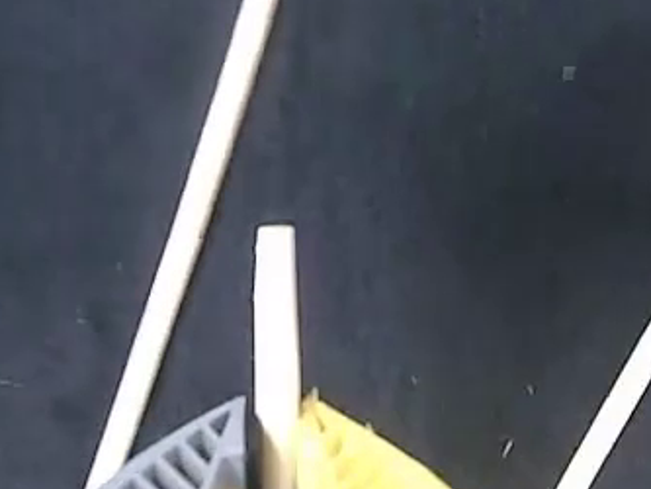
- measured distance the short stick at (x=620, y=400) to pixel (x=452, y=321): 4.0 cm
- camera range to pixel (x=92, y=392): 20.0 cm
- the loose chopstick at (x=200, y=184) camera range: 19.3 cm
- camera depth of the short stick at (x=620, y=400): 19.2 cm
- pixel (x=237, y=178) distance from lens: 19.3 cm
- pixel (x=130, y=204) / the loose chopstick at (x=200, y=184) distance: 1.6 cm
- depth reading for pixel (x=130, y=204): 19.5 cm
